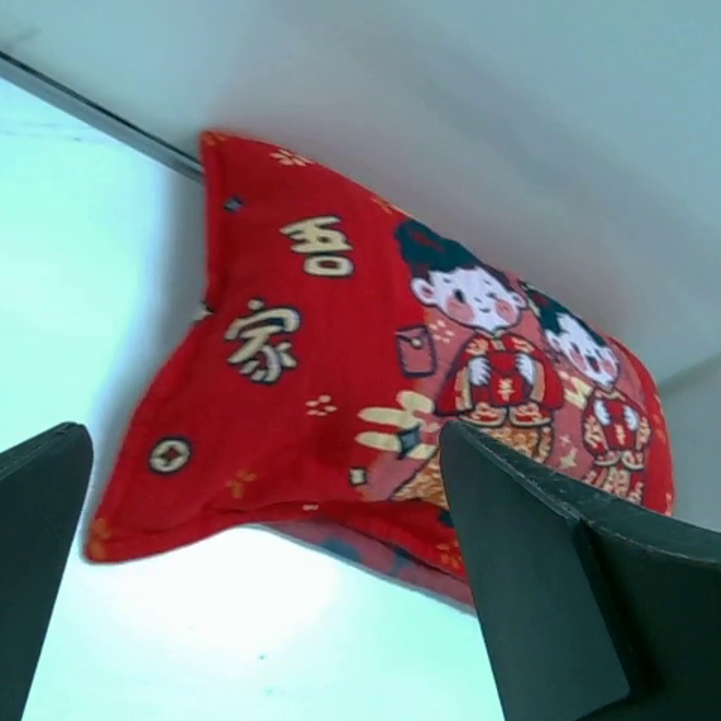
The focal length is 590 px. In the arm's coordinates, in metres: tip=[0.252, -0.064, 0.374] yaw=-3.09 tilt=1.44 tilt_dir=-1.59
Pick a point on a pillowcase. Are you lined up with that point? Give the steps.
Pillowcase: pixel (401, 391)
Spot straight below the gripper: (38, 614)
Gap right in the image: about 0.239 m
Gap up in the image: about 0.177 m
Image right, in the arm's axes = (cos(yaw), sin(yaw)) = (cos(-3.09), sin(-3.09)) = (-0.999, -0.052)
Image up, in the arm's axes = (-sin(yaw), cos(yaw)) = (0.052, -0.999)
Move = gap right * image right + gap up * image up = 0.239 * (-0.999, -0.052) + 0.177 * (0.052, -0.999) = (-0.230, -0.189) m
New position = tip + move = (0.252, -0.064) + (-0.230, -0.189) = (0.022, -0.253) m
Length of the move = sqrt((-0.230)^2 + (-0.189)^2) = 0.298 m
Lined up (within 0.02 m)? 0.298 >= 0.02, so no
